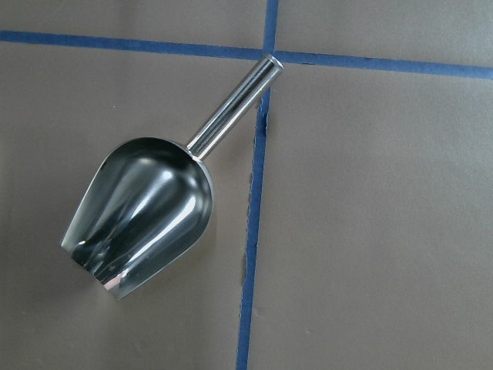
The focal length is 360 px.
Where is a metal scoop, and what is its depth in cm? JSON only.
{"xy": [144, 210], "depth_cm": 28.9}
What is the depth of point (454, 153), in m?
0.319
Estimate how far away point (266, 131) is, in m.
0.319
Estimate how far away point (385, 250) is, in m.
0.320
